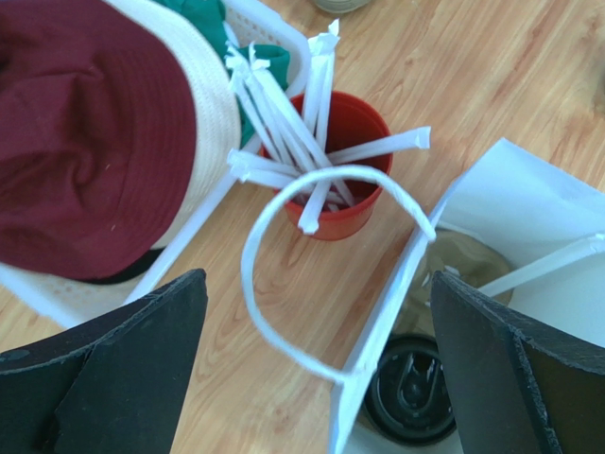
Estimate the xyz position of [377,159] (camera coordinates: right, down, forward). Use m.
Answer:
(0.065, -0.058, 0.352)

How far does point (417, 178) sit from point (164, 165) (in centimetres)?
27.8

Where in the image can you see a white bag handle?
[248,273]

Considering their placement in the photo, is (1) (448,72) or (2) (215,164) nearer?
(2) (215,164)

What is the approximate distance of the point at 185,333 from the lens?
127mm

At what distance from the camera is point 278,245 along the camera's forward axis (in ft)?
1.54

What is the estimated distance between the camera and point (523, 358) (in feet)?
0.26

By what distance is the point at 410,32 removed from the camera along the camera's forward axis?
0.50 metres

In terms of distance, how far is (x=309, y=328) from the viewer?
45.2 cm

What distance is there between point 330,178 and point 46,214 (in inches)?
8.97

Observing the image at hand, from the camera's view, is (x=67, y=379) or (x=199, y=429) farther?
(x=199, y=429)

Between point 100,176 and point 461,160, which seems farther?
point 461,160

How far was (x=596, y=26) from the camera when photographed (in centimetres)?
48.2

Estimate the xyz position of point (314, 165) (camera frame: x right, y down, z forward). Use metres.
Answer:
(0.011, -0.055, 0.370)

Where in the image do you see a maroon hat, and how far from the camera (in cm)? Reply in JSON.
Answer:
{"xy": [54, 123], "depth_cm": 26.5}

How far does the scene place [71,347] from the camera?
0.08m

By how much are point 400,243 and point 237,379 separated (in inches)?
9.27

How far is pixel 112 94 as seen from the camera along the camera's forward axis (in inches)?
11.80

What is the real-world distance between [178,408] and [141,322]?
0.04m
